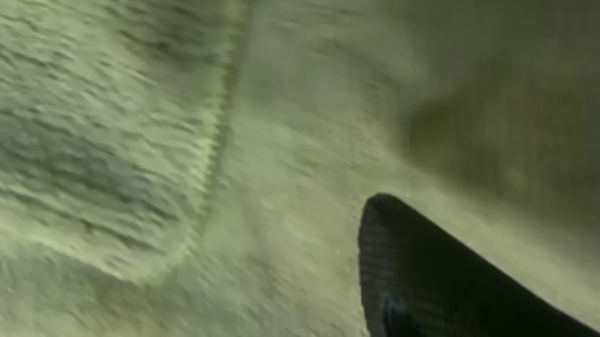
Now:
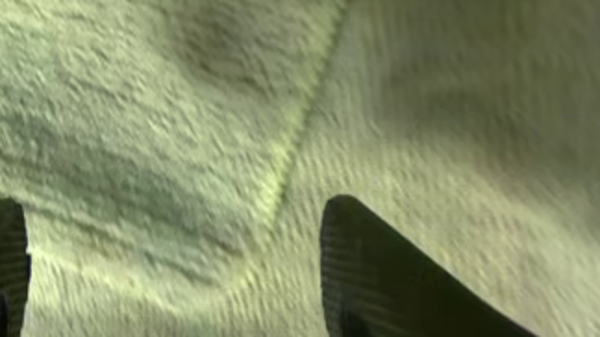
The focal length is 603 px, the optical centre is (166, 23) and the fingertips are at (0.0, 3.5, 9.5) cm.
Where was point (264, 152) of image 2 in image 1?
[190, 117]
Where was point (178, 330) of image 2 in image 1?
[119, 291]
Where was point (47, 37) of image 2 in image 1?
out of view
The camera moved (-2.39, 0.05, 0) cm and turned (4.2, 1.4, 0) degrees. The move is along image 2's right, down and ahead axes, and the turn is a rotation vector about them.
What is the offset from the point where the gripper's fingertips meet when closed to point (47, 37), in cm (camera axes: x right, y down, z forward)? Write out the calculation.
In image 1: out of view, so can't triangulate
Estimated depth: about 13.9 cm
Right of the camera = (x - centre x) * depth / focal length = (47 - 166) * 13.9 / 603 = -2.7 cm
Down from the camera = (y - centre y) * depth / focal length = (37 - 23) * 13.9 / 603 = 0.3 cm
Offset = (right, down, depth) - fingertips = (-2.7, 0.3, 13.9) - (0.0, 3.5, 9.5) = (-2.7, -3.2, 4.4) cm
Between the fingers? no
